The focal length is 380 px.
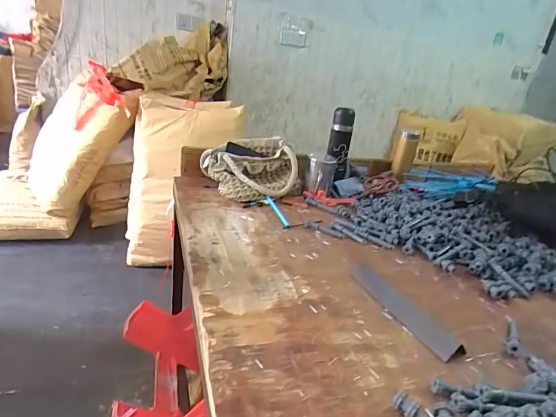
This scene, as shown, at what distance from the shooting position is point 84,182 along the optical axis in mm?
2209

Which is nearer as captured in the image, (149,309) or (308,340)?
(308,340)

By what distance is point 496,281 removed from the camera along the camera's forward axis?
2.519 ft

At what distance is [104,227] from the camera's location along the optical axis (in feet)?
8.295

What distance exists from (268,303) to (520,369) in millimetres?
390

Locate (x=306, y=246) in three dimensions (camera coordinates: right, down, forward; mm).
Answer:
(62, 82, 821)

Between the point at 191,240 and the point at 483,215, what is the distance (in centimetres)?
75.0

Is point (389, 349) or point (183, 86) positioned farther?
point (183, 86)

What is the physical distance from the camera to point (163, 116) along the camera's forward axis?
81.69 inches

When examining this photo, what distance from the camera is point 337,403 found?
17.72 inches

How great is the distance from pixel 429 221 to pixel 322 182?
0.299 m

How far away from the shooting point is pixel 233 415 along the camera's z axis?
416mm

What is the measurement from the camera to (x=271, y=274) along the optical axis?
69.6 cm

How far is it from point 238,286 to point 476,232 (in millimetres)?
614

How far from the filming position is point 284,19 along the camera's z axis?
2516 mm

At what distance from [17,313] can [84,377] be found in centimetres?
61.9

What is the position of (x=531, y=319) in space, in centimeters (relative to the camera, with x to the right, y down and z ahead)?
(46.0, 20.1, 68.5)

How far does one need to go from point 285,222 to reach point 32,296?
63.13 inches

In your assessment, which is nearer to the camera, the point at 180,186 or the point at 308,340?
the point at 308,340

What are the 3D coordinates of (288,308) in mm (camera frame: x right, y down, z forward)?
(17, 161, 609)

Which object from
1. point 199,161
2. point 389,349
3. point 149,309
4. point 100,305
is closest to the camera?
point 389,349

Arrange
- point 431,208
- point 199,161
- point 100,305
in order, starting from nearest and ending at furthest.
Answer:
point 431,208 → point 199,161 → point 100,305

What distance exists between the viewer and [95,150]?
2329 mm
